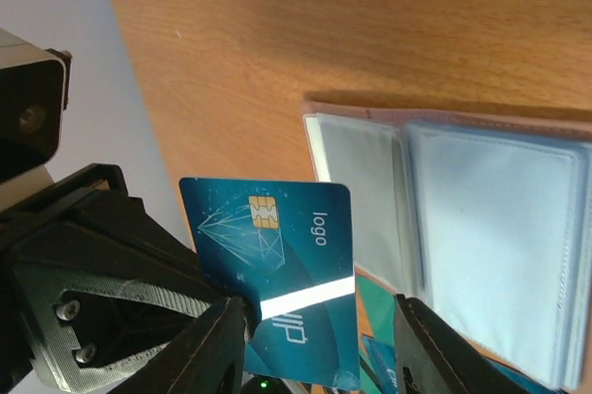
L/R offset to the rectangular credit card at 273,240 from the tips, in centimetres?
1.4 cm left
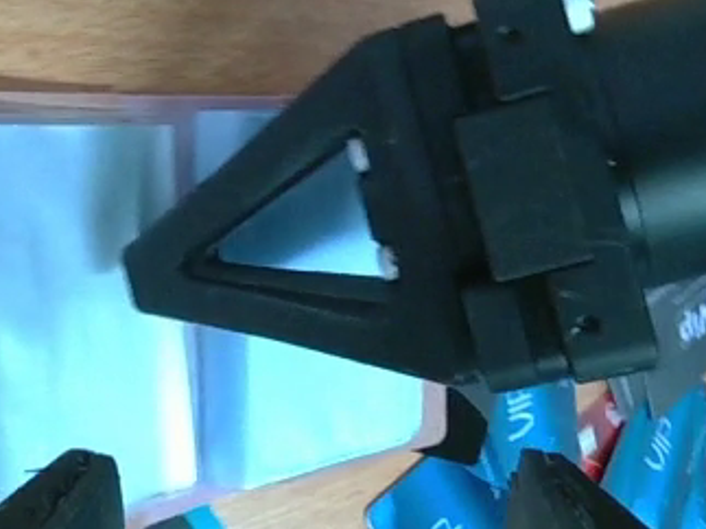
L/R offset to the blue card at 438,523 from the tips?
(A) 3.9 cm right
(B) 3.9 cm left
(A)
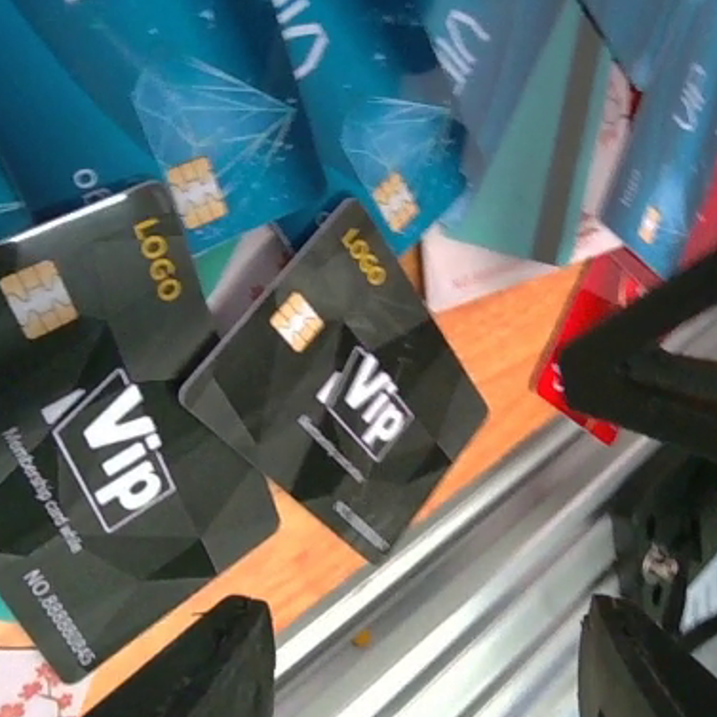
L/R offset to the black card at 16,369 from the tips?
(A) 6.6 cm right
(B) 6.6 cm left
(B)
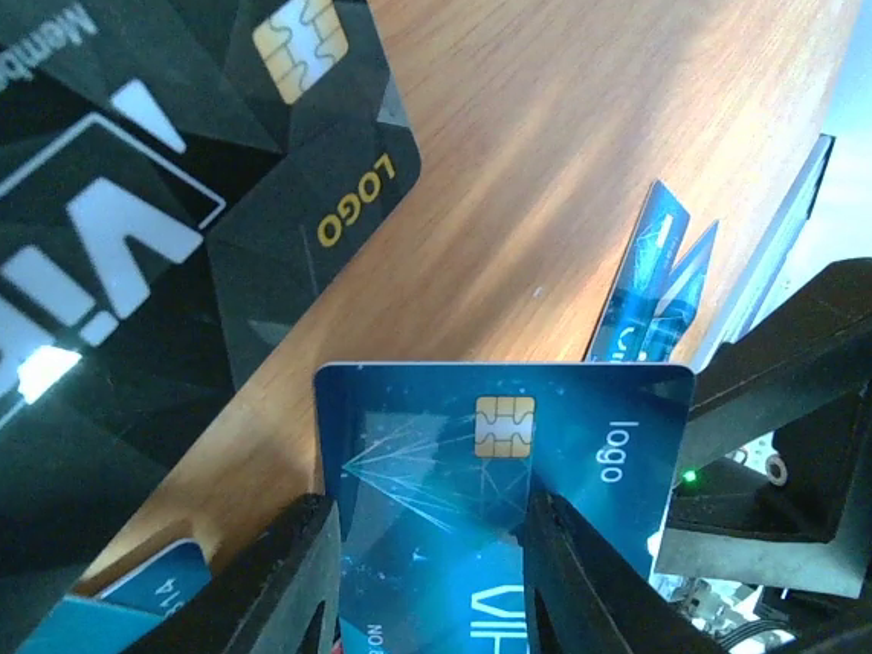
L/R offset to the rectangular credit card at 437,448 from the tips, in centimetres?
0.1 cm right
